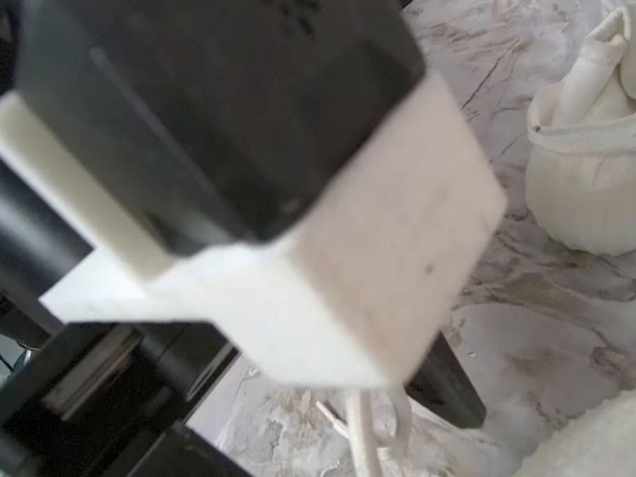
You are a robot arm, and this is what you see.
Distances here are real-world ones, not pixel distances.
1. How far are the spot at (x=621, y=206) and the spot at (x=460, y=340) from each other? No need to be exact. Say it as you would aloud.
Ten centimetres
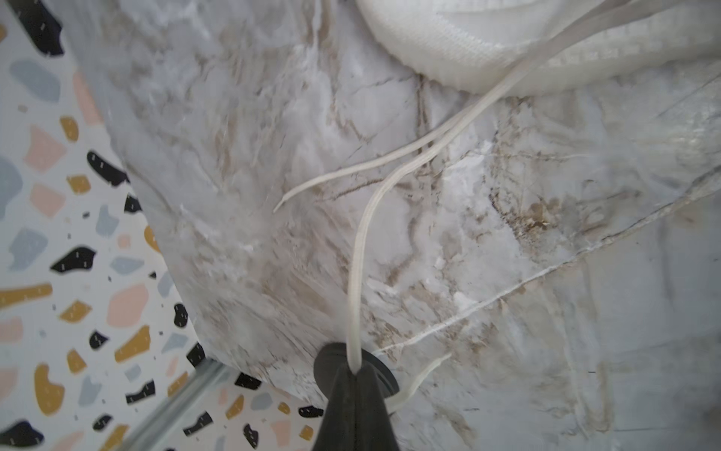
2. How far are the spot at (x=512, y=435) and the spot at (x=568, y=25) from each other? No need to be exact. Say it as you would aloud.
Thirty-one centimetres
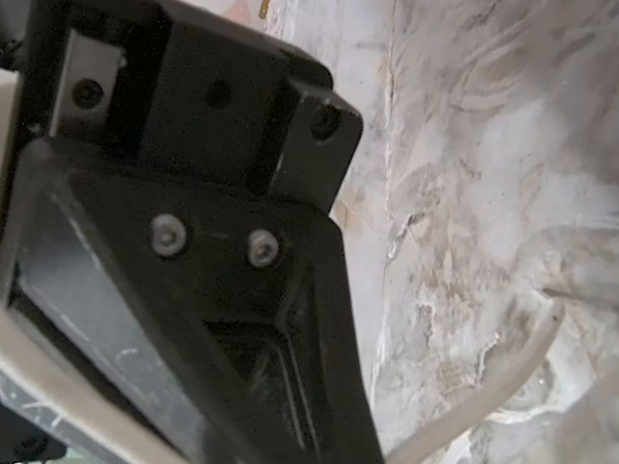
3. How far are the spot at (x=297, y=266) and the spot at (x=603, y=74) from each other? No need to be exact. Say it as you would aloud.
Eleven centimetres
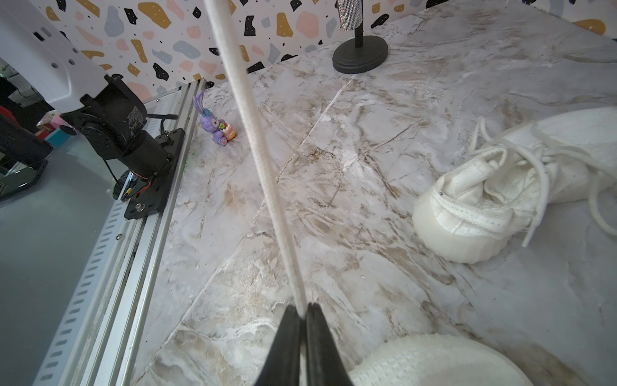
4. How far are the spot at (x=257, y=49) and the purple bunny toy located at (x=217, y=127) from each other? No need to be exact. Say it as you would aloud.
Thirty centimetres
